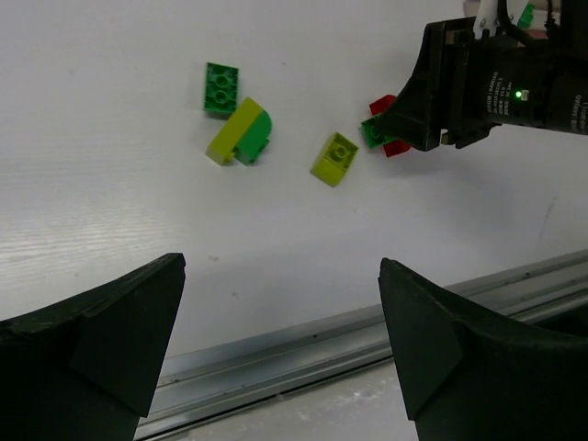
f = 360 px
Operator: If the green brick at [374, 138] tows the green lego at [221, 89] behind it, which way is the pair heading in the image, left or right?
Robot: Right.
Operator: If the green lego at [221, 89] were moved slightly leftward in the frame, would it get farther from the green brick at [374, 138] in the image?
Robot: Yes.
